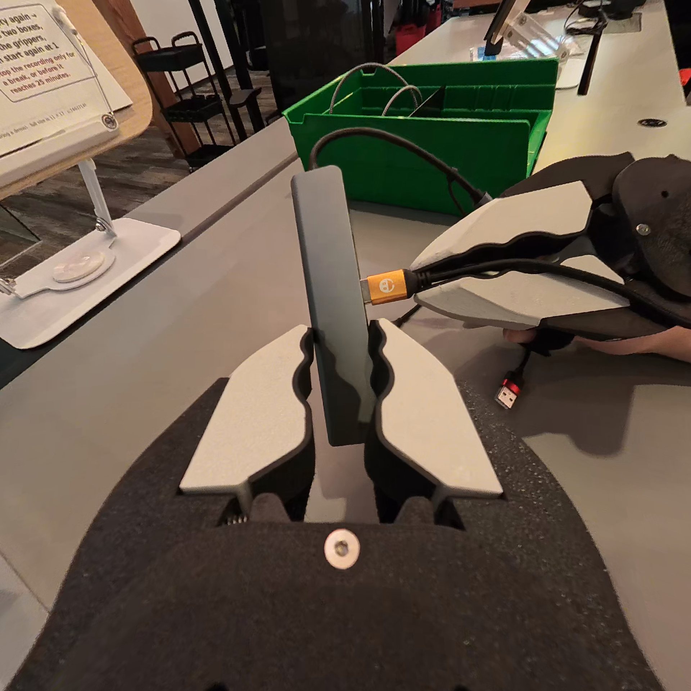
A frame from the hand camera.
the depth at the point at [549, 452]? It's roughly 7.5in from the lens.
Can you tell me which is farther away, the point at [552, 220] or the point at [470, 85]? The point at [470, 85] is the more distant one.
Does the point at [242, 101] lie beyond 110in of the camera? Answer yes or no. no
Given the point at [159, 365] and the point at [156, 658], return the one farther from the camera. the point at [159, 365]
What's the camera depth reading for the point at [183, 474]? About 2.5in from the camera.
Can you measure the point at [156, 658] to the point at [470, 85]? Roughly 23.1in in a straight line.
